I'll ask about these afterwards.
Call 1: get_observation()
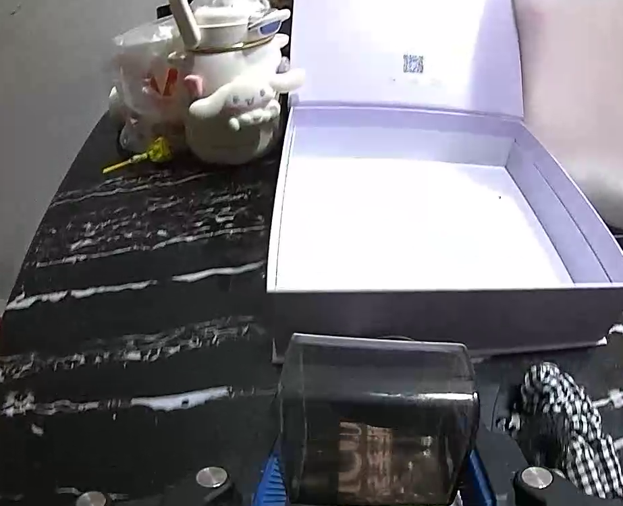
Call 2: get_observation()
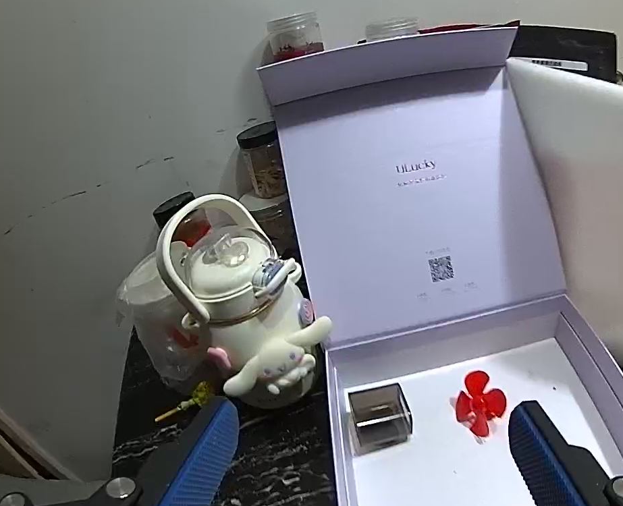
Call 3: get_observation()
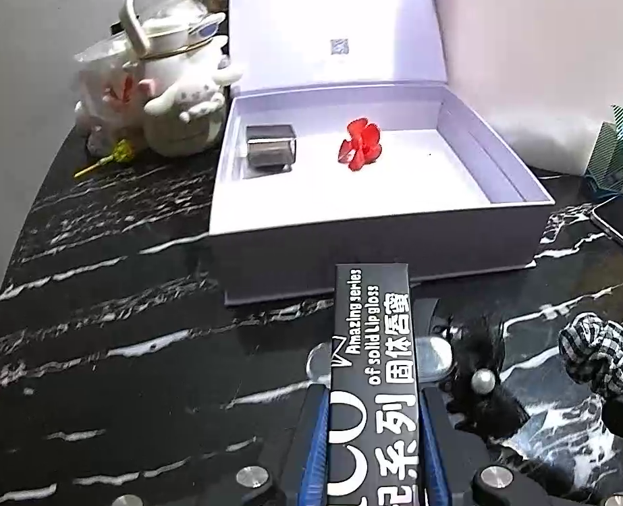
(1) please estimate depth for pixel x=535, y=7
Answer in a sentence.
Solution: From the viewpoint of this photo, pixel x=535, y=7 is 29.5 cm away.
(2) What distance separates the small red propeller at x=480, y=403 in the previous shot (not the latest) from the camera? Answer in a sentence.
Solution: Relative to the camera, the small red propeller at x=480, y=403 in the previous shot (not the latest) sits at a depth of 28.9 cm.
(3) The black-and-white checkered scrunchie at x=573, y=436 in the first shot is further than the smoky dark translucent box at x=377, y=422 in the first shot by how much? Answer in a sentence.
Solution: The camera's distance to the black-and-white checkered scrunchie at x=573, y=436 in the first shot is greater than its distance to the smoky dark translucent box at x=377, y=422 in the first shot by 8.0 cm.
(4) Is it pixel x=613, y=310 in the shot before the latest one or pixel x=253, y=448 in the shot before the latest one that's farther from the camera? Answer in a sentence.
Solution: Depth comparison of pixel x=613, y=310 in the shot before the latest one and pixel x=253, y=448 in the shot before the latest one: the farther is pixel x=253, y=448 in the shot before the latest one.
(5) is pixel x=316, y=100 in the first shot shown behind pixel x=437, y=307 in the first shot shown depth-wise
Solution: yes
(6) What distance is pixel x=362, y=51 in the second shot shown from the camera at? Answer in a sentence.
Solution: Looking through the camera, pixel x=362, y=51 in the second shot shown is about 31.2 cm away.
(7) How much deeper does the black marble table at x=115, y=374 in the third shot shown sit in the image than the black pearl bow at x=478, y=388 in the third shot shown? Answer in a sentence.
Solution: Taking the black pearl bow at x=478, y=388 in the third shot shown as the reference, the black marble table at x=115, y=374 in the third shot shown is farther away by 5.7 cm.
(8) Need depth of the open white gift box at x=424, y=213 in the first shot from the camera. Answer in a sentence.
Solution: The camera sees the open white gift box at x=424, y=213 in the first shot at a depth of 32.7 cm.
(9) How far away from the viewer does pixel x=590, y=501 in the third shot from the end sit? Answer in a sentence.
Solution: From where the picture was taken, pixel x=590, y=501 in the third shot from the end is about 5.9 cm away.
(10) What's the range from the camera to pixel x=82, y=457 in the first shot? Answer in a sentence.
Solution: Relative to the camera, pixel x=82, y=457 in the first shot sits at a depth of 18.5 cm.
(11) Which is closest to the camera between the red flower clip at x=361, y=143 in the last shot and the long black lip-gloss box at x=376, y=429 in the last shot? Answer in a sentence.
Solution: When the red flower clip at x=361, y=143 in the last shot and the long black lip-gloss box at x=376, y=429 in the last shot are compared by distance to the camera, the closer is the long black lip-gloss box.
